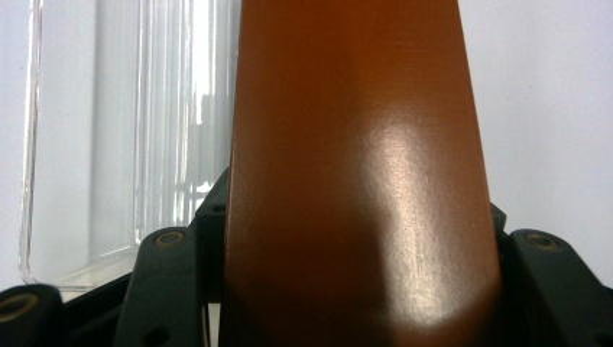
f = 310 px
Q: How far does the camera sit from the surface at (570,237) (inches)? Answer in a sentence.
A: It's roughly 7.5 inches from the lens.
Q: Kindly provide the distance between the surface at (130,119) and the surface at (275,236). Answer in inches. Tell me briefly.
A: roughly 7.3 inches
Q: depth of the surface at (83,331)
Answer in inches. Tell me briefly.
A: Around 2.5 inches.
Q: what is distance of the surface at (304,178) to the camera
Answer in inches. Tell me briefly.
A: 2.8 inches.
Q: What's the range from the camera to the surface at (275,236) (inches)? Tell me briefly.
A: About 2.7 inches.
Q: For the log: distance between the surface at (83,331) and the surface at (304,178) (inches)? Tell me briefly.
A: Around 2.2 inches.
